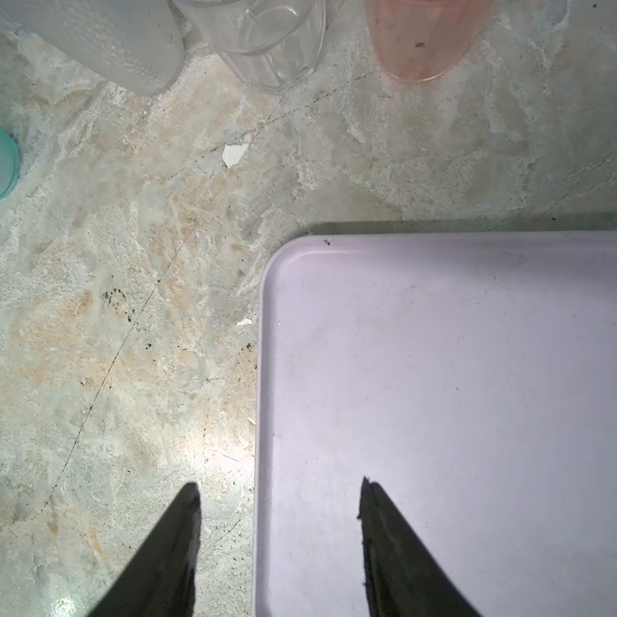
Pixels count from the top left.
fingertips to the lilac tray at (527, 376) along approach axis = 3.9 in.
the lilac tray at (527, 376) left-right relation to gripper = Right.
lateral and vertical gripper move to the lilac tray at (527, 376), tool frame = 5.8 in to the right, then 1.5 in down.
